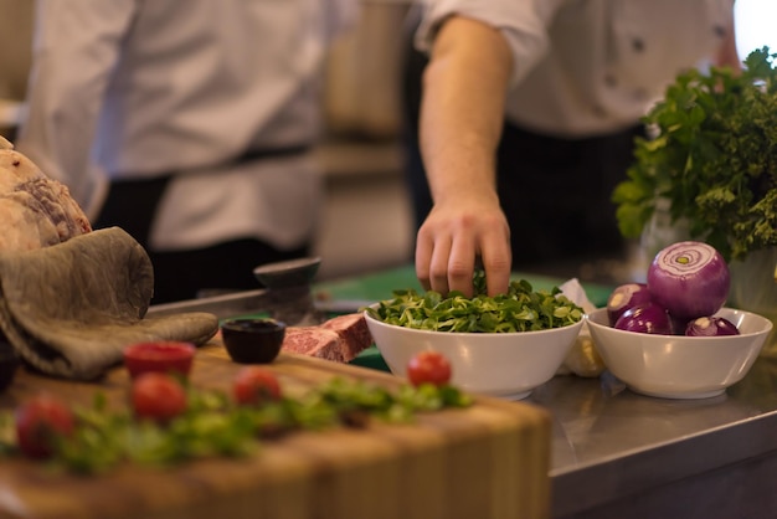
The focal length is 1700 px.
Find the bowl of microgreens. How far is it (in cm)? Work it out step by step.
Position in the image: (479, 334)
Edge pixels: (368, 324), (574, 342)
Size in the image = √((574 − 368)² + (342 − 324)²) = 207 px
True size ≈ 18.8 cm
Depth = focal length × true size / size in the image = 1700 × 18.8 / 207 = 154.4 cm
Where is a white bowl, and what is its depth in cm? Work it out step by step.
Position in the image: (482, 354)
Edge pixels: (375, 344), (561, 361)
Size in the image = √((561 − 375)² + (361 − 344)²) = 187 px
True size ≈ 16.8 cm
Depth = focal length × true size / size in the image = 1700 × 16.8 / 187 = 152.7 cm
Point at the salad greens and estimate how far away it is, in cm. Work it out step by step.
Position in the image: (480, 311)
Edge pixels: (369, 311), (582, 311)
Size in the image = 582 − 369 = 213 px
True size ≈ 19.8 cm
Depth = focal length × true size / size in the image = 1700 × 19.8 / 213 = 158.0 cm
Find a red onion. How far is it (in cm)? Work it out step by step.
Position in the image: (689, 279)
Edge pixels: (648, 268), (727, 291)
Size in the image = √((727 − 648)² + (291 − 268)²) = 82 px
True size ≈ 7.8 cm
Depth = focal length × true size / size in the image = 1700 × 7.8 / 82 = 161.7 cm
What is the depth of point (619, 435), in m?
1.481
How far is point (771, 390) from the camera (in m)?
1.645
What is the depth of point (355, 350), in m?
1.646
